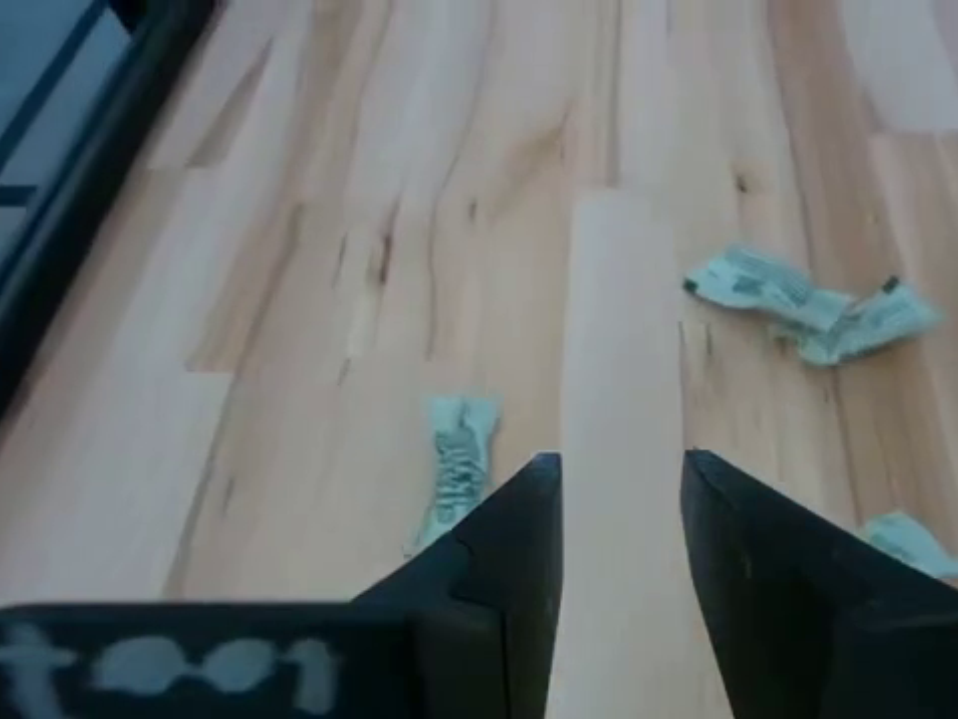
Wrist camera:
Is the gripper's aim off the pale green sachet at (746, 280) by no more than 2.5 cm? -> No.
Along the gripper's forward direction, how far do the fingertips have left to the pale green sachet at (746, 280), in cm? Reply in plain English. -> Depth-wise, along the approach, the pale green sachet at (746, 280) lies in front of the fingers by 14.3 cm.
